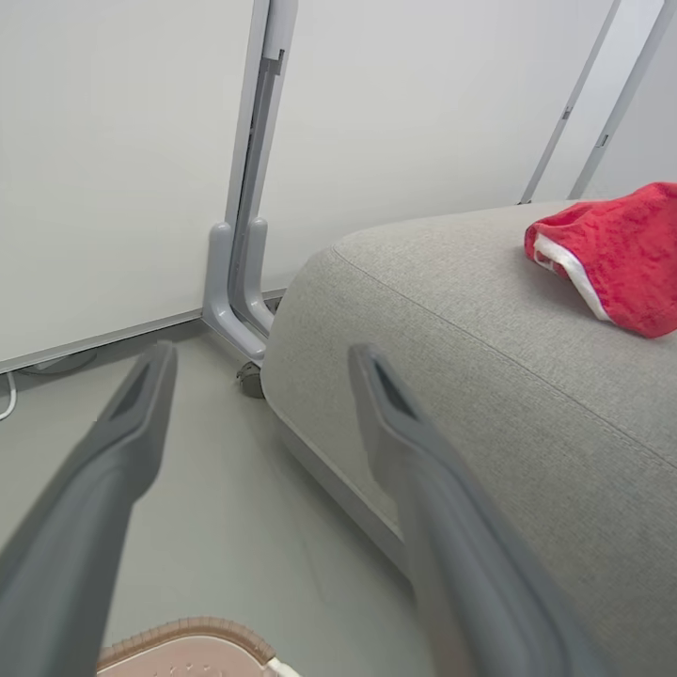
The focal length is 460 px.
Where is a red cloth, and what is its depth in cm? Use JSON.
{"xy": [655, 241], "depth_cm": 37.8}
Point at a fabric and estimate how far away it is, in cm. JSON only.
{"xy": [672, 457], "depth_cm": 30.0}
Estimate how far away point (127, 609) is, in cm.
47.3
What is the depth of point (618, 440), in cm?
31.7
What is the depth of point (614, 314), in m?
0.384
